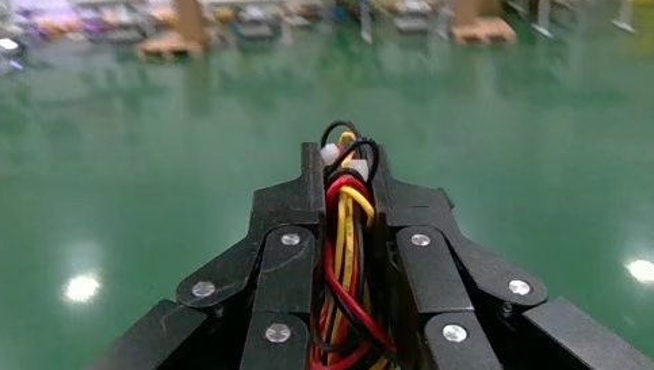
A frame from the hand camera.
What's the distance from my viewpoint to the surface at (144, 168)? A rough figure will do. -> 12 feet
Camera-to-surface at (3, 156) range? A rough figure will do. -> 13 feet
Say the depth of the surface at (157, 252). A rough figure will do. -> 9 feet
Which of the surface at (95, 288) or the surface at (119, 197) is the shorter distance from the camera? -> the surface at (95, 288)
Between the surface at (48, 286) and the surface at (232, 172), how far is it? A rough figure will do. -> 4 feet
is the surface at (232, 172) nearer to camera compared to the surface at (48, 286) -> no
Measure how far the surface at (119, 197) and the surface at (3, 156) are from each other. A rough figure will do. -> 4 feet
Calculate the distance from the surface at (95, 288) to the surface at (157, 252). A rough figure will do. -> 1 foot
